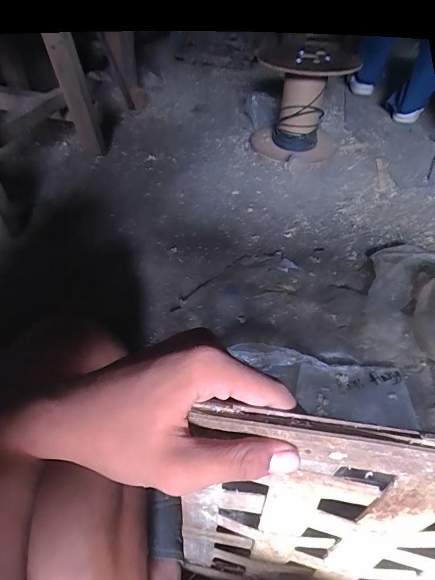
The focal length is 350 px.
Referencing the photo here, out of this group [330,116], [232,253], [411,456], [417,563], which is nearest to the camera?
[411,456]

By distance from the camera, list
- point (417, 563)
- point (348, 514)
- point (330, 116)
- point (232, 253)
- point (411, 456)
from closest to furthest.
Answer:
point (411, 456) → point (348, 514) → point (417, 563) → point (232, 253) → point (330, 116)

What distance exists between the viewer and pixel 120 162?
99.3 centimetres

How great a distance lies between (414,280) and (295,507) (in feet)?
1.938

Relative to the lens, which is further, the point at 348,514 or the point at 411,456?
the point at 348,514

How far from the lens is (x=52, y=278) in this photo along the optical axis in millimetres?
764

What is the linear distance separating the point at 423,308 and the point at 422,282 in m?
0.076

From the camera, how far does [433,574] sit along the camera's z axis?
11.66 inches

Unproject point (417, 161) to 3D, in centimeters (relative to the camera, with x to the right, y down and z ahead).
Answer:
(61.5, -39.4, 106.3)

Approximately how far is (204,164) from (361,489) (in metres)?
0.948

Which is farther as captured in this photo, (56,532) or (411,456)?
(56,532)

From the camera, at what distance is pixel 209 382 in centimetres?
17.5

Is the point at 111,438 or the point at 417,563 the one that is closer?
the point at 111,438

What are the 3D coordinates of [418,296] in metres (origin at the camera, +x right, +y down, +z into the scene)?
(0.387, 0.012, 0.667)

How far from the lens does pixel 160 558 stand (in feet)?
1.131

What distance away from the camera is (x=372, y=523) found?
240mm

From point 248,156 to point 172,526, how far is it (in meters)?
0.963

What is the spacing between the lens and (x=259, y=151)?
1079mm

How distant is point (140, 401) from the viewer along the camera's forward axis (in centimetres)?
17.5

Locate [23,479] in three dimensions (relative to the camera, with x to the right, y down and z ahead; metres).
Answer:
(-0.163, 0.159, 0.291)

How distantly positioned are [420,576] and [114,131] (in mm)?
1184

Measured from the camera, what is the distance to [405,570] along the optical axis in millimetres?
302

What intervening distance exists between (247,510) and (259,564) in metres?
0.122
